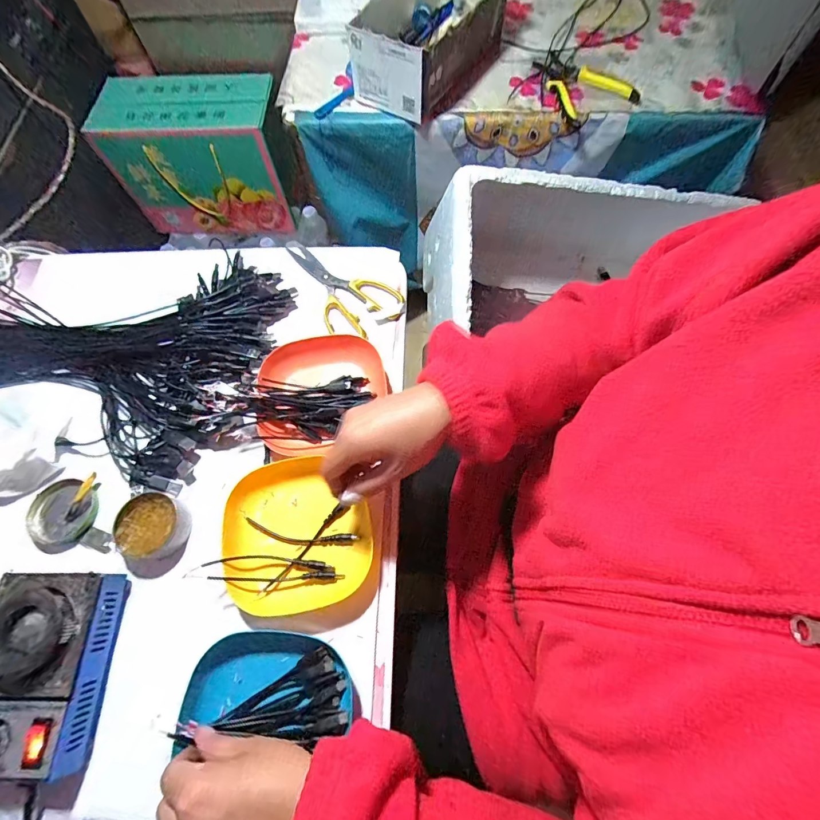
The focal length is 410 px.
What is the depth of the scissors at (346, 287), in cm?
51.0
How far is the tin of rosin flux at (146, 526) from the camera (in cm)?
40.6
